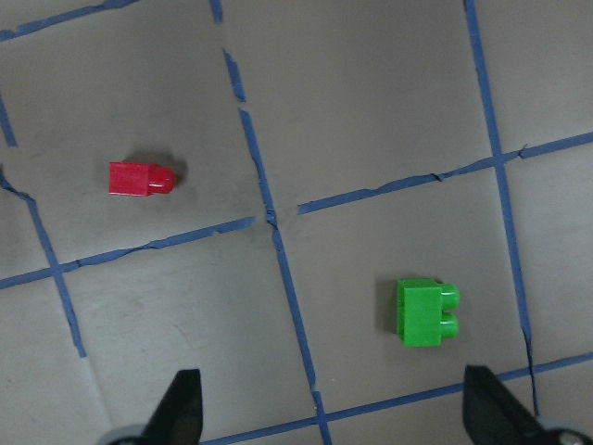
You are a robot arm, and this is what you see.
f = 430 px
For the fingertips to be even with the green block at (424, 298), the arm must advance 26.9 cm.
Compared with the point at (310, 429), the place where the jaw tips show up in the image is higher.
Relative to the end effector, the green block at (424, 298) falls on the right.
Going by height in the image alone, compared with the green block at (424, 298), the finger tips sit lower.
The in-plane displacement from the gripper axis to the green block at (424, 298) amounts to 11.4 cm to the right and 4.9 cm down.
